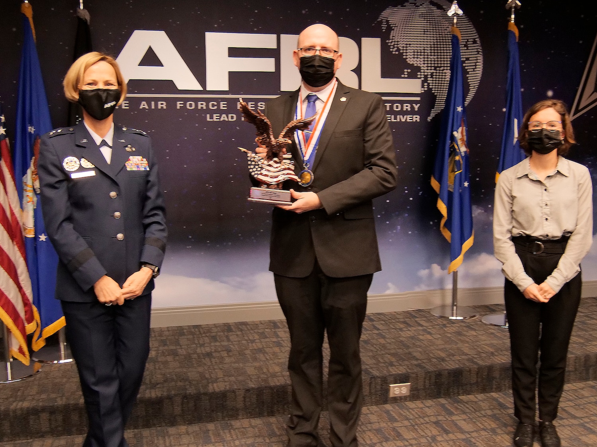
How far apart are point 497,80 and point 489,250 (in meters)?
1.36

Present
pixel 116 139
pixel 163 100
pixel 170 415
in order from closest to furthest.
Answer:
pixel 116 139
pixel 170 415
pixel 163 100

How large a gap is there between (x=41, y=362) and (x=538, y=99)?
4.09 m

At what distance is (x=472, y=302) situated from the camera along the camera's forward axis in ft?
16.3

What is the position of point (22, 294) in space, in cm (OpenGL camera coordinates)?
(-159, -41, -354)

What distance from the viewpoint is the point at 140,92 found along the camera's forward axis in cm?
418

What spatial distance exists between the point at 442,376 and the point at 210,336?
63.3 inches

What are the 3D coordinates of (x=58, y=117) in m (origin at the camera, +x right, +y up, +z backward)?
(-1.59, 0.70, -4.06)

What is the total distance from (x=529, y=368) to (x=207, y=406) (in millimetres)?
1613

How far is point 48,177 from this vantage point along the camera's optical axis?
216 cm

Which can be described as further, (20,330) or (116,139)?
(20,330)

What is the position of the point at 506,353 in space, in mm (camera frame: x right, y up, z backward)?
(1285, -807, -3735)

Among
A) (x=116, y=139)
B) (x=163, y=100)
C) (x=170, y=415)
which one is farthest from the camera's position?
(x=163, y=100)

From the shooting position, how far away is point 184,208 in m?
4.38

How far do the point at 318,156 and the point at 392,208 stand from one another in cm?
241

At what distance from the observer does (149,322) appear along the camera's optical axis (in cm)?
240

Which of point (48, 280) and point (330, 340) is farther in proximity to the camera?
point (48, 280)

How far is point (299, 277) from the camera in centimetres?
250

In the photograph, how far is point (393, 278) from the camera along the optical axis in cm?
480

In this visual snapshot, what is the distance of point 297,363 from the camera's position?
102 inches

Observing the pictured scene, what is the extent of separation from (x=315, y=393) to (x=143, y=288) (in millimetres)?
870

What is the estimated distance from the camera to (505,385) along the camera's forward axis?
356 cm
